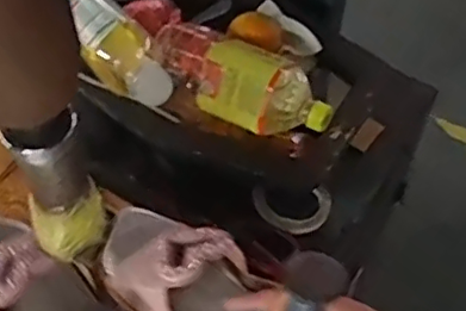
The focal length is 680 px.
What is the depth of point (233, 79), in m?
0.743
